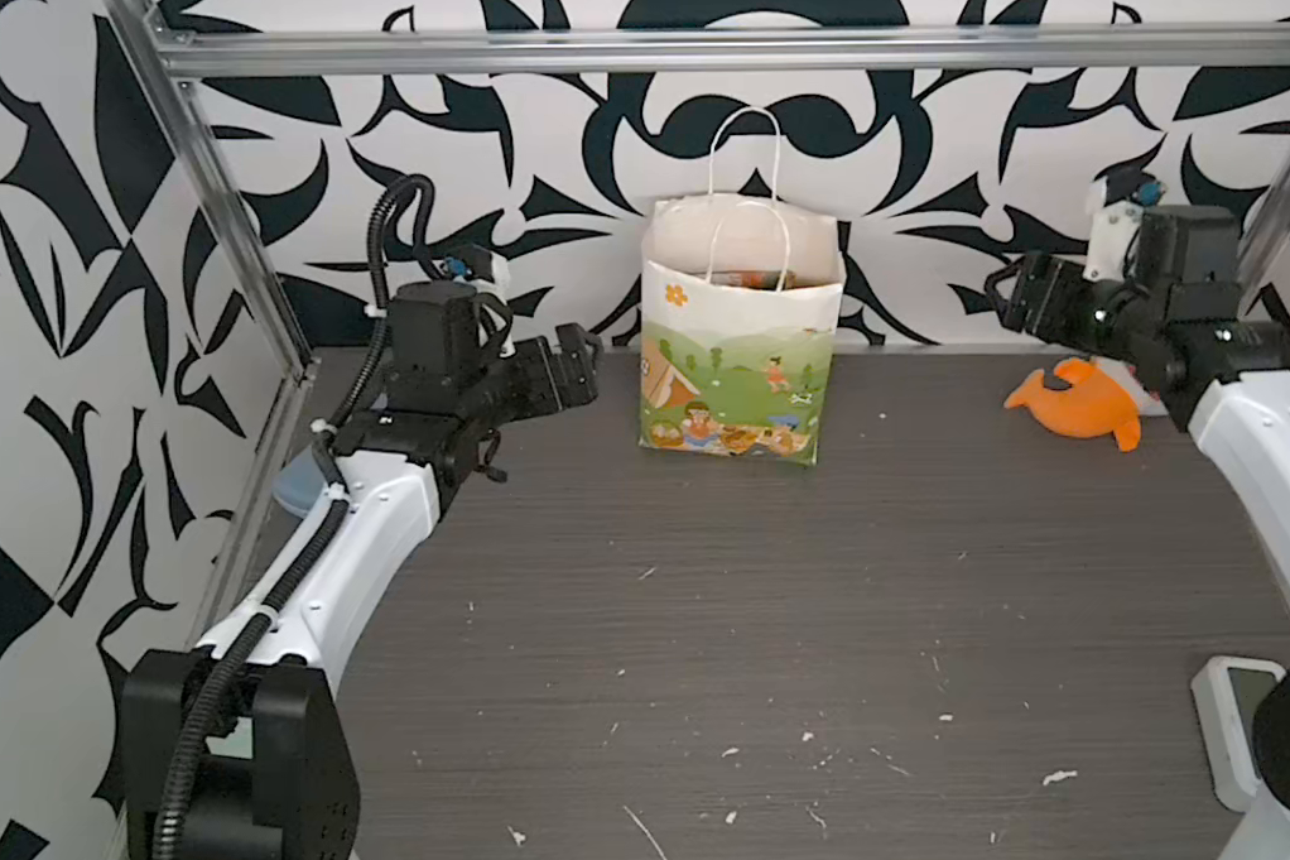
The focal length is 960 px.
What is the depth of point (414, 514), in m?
0.604
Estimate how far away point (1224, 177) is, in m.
1.088
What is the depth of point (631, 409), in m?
1.092
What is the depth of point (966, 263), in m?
1.184
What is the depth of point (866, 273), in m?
1.191
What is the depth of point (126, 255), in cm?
93.1
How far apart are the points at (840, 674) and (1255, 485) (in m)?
0.467
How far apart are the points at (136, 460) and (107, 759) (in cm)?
54.9
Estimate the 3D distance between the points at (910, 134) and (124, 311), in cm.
82.6
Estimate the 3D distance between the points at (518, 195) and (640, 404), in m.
0.287
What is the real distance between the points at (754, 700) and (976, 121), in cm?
65.7
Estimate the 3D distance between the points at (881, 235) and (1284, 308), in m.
0.476
